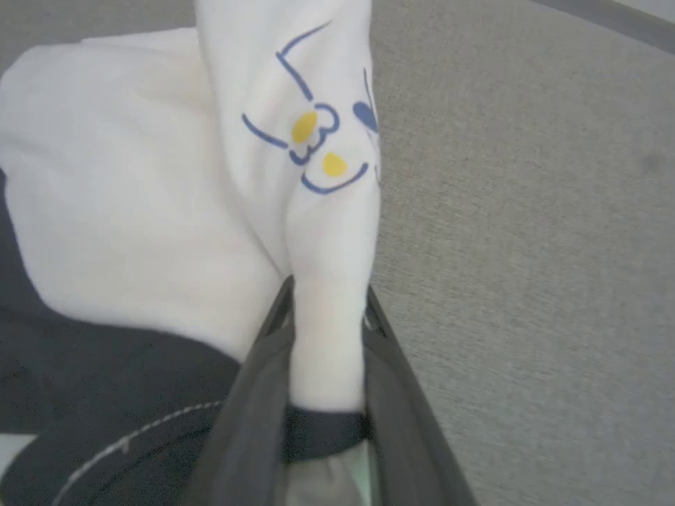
I'm checking: pixel x=620, y=108 further than 40 centimetres from the camera? Answer in JSON.
Answer: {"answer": false}
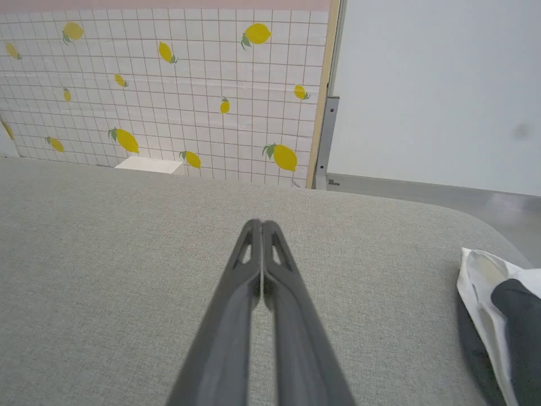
I'm checking: pixel x=186, y=307 further than 10 centimetres from the camera? Answer in JSON.
Answer: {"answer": true}
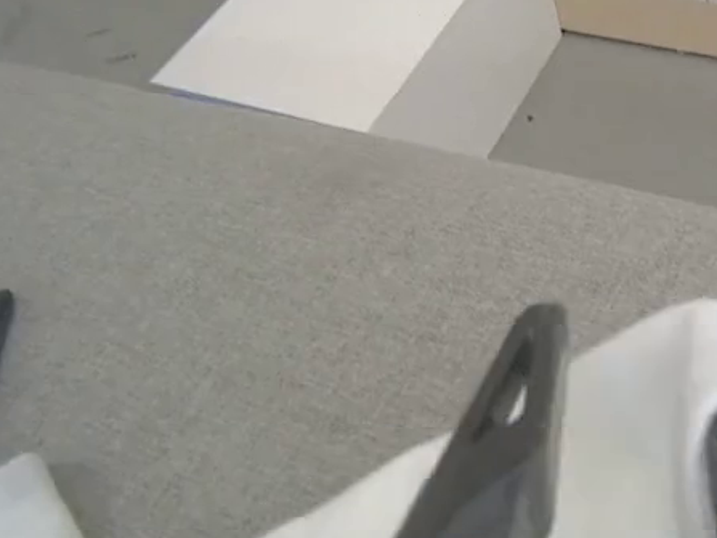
I'm checking: pixel x=324, y=216 further than 50 centimetres from the camera? Answer in JSON.
Answer: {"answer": false}
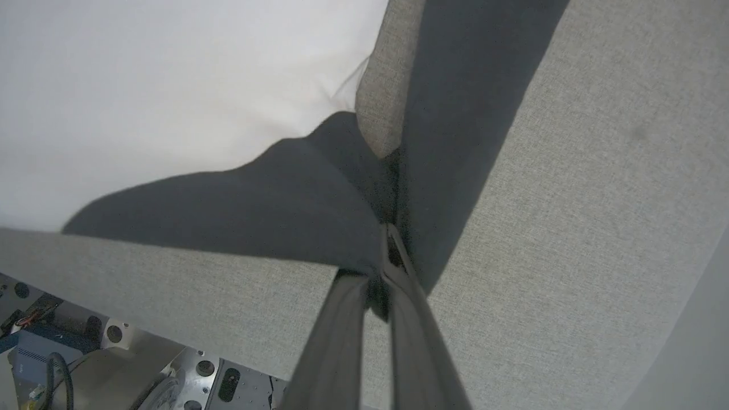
I'm checking: pixel x=73, y=132 further than 30 centimetres from the camera? Answer in JSON.
Answer: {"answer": false}
